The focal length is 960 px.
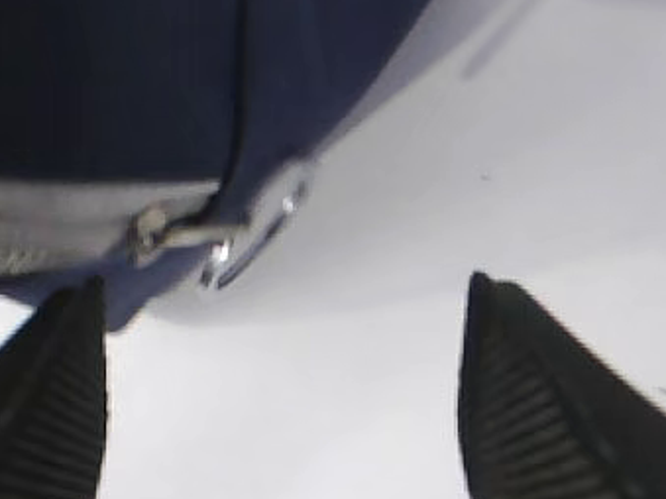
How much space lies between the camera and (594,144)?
0.219 meters

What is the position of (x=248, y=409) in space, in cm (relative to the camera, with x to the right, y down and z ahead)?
(-2.1, 4.0, 24.8)

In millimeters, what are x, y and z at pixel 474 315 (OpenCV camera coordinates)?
(16, 7, 113)

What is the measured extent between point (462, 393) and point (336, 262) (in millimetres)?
120

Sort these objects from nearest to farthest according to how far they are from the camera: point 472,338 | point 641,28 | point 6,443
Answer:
point 6,443 < point 472,338 < point 641,28

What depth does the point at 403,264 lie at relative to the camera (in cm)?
23.4

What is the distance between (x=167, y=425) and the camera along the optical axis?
255 mm

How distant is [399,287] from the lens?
0.234 meters

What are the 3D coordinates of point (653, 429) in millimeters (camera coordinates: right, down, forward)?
(28, 15, 88)

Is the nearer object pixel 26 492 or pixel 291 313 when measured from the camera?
pixel 26 492

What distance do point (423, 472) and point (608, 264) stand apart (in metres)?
0.065

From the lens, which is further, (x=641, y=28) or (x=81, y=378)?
(x=641, y=28)

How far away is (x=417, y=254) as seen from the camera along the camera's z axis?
23.3 cm

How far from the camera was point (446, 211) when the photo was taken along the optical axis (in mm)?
230

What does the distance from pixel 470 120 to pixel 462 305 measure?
0.142 feet

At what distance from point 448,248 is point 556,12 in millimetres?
60

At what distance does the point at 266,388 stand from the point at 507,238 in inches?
2.80

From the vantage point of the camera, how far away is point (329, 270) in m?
0.240

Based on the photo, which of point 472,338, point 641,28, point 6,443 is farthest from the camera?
point 641,28

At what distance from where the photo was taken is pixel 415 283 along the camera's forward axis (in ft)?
0.765

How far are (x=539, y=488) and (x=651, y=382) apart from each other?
0.133 m

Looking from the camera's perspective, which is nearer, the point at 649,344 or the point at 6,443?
the point at 6,443

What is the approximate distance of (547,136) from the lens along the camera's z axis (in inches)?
8.73
